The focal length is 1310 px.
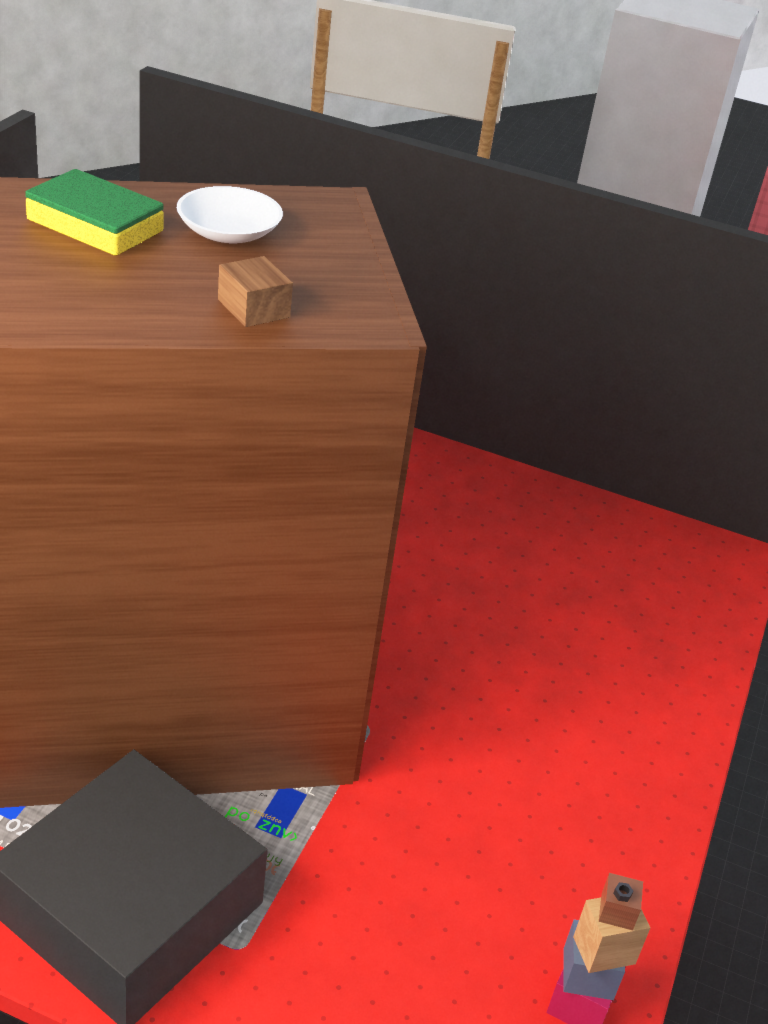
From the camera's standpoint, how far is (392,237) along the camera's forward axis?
1658mm

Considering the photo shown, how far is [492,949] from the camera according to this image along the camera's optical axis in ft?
3.87

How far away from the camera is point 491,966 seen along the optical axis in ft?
3.82

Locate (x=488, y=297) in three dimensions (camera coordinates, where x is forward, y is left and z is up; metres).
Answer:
(1.653, -0.132, 0.270)

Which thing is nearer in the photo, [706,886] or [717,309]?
[717,309]

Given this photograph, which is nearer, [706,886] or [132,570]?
[132,570]

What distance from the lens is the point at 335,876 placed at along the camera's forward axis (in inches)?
48.01

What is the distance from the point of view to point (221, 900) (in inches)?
43.65

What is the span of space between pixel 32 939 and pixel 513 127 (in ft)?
12.75

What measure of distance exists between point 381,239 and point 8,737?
0.55m

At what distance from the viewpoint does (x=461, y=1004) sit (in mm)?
1132

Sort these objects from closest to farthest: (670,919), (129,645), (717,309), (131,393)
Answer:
1. (131,393)
2. (129,645)
3. (670,919)
4. (717,309)

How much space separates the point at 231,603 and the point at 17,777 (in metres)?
0.28

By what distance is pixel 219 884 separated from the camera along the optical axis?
1.10 metres

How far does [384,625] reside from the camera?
1492 mm

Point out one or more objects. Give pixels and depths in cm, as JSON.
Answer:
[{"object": "block", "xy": [617, 908], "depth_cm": 103.2}]

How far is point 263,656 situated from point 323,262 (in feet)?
1.15

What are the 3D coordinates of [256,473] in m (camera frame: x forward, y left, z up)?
(1.040, 0.101, 0.031)
